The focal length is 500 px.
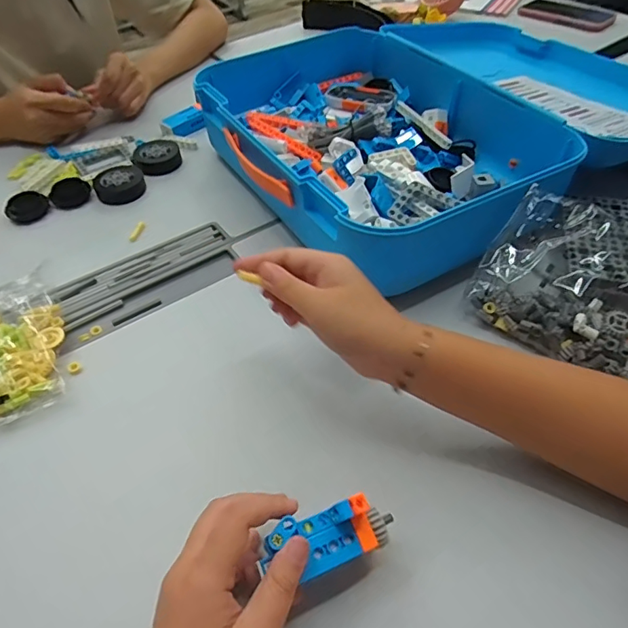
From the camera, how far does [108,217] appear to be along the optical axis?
1.888 feet

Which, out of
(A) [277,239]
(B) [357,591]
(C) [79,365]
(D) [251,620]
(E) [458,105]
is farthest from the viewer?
(E) [458,105]

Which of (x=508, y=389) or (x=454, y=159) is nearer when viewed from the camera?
(x=508, y=389)

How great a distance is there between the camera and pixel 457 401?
339 millimetres

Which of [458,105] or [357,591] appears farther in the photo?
[458,105]

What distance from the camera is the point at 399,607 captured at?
0.318 meters

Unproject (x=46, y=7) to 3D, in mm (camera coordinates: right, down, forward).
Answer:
(-405, -464, 753)

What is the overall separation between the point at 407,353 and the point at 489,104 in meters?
0.390

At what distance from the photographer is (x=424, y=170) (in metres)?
0.583

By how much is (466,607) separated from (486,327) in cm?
22.6

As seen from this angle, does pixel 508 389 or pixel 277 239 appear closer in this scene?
pixel 508 389

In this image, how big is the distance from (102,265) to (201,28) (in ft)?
1.680

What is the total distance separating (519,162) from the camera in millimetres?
566

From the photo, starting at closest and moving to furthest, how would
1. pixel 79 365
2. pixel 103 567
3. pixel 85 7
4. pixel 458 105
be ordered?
pixel 103 567
pixel 79 365
pixel 458 105
pixel 85 7

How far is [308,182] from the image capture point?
1.474 ft

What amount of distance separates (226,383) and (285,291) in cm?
13.4

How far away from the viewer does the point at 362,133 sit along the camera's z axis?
0.578m

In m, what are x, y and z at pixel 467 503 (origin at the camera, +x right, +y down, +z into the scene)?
(0.109, 0.135, 0.353)

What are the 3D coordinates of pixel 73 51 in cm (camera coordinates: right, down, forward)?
(-40.2, -43.8, 83.2)

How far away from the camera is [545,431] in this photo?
12.58 inches

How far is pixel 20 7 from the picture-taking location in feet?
2.418

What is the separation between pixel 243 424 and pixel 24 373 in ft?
0.608

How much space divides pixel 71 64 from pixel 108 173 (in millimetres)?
396
